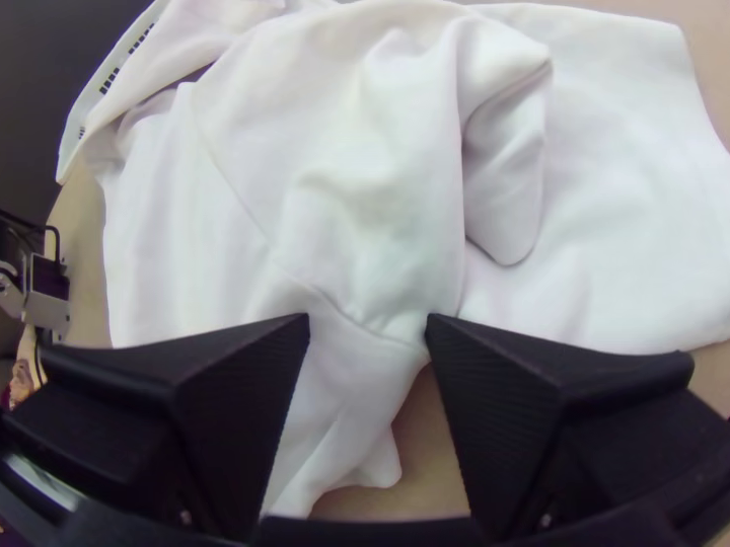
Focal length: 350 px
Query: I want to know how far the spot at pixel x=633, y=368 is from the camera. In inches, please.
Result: approximately 1.7 in
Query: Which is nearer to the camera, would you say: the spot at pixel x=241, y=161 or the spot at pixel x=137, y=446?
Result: the spot at pixel x=137, y=446
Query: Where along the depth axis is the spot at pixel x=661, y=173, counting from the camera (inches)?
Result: approximately 4.2 in
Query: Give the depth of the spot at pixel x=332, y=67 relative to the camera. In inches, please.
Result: approximately 5.1 in
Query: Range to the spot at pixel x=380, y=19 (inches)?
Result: approximately 4.7 in
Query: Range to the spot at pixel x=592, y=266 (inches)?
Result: approximately 4.5 in
